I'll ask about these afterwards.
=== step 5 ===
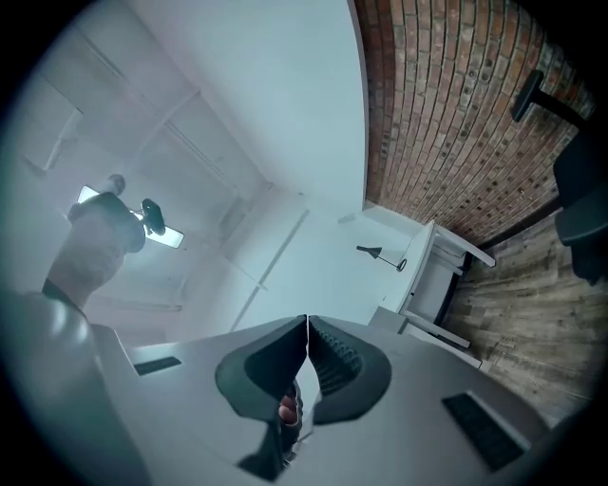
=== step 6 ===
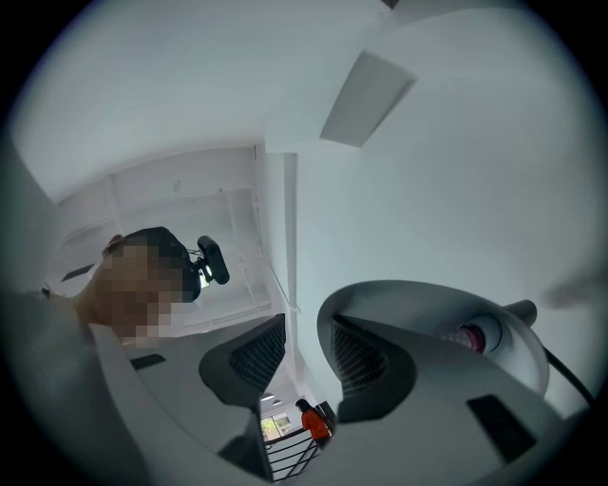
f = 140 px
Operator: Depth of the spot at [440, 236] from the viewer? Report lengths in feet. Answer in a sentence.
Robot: Judging by eye, the spot at [440, 236] is 0.7 feet from the camera.
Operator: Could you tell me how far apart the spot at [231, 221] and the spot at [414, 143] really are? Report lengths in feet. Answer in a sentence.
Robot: Measured point to point, the spot at [231, 221] and the spot at [414, 143] are 5.7 feet apart.
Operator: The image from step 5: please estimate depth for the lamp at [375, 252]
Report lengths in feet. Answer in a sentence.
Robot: The lamp at [375, 252] is at a depth of 4.2 feet.
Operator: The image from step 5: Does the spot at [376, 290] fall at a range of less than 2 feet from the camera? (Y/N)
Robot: N
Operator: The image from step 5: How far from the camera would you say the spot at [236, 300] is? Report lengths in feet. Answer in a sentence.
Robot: The distance from the camera to the spot at [236, 300] comes out to 5.5 feet.
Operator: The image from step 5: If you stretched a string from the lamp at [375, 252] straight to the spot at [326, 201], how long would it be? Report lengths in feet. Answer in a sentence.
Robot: The lamp at [375, 252] and the spot at [326, 201] sit about 2.8 feet from each other.
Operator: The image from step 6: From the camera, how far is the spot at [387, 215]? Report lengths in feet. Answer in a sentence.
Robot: Looking through the camera, the spot at [387, 215] is about 1.1 feet away.
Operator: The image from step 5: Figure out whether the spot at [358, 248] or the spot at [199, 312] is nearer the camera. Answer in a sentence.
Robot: Of the spot at [358, 248] and the spot at [199, 312], the one nearer the lens is the spot at [358, 248].
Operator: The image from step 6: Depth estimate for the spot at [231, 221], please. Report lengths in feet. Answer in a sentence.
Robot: The distance from the camera to the spot at [231, 221] comes out to 5.1 feet.
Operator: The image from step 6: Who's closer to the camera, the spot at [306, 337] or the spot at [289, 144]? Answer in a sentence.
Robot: Of the spot at [306, 337] and the spot at [289, 144], the one in front from the camera's view is the spot at [289, 144].
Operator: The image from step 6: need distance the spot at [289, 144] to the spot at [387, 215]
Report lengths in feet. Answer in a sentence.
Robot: The distance separating the spot at [289, 144] and the spot at [387, 215] is roughly 1.2 feet.
